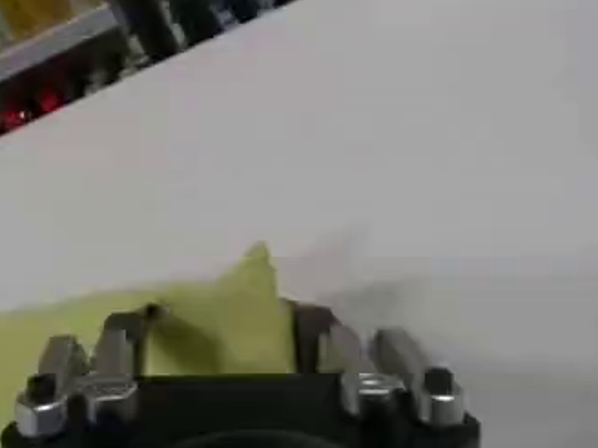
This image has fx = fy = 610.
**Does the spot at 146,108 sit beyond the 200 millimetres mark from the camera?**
Yes

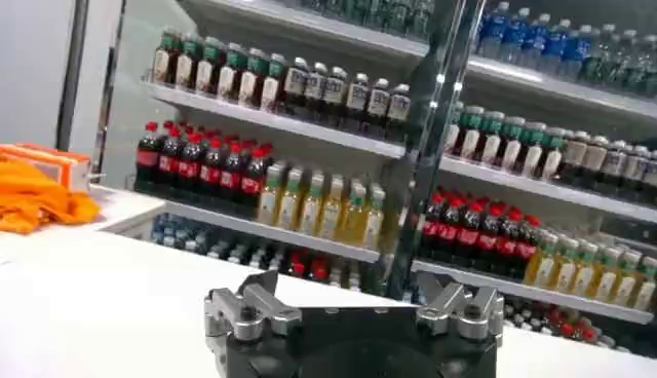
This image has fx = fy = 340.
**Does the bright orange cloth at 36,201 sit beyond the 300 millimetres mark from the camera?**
Yes

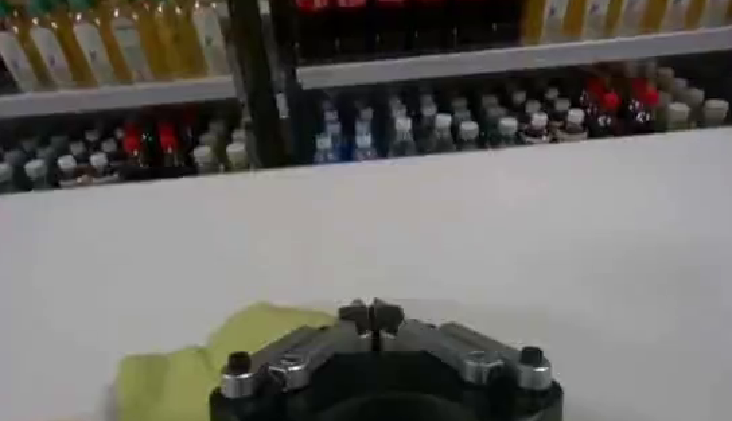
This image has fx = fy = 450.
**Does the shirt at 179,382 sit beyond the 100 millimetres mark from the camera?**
Yes

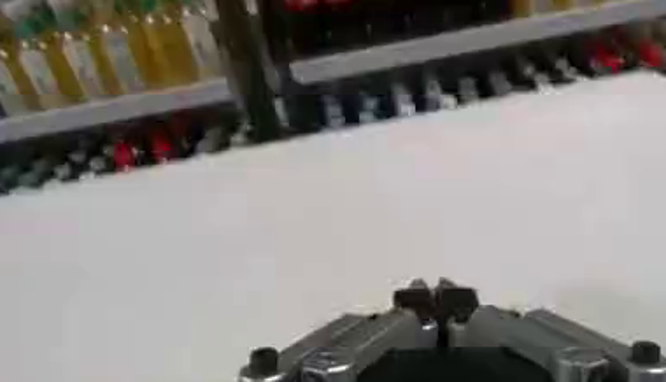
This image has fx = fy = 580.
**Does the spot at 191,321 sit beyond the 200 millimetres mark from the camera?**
Yes

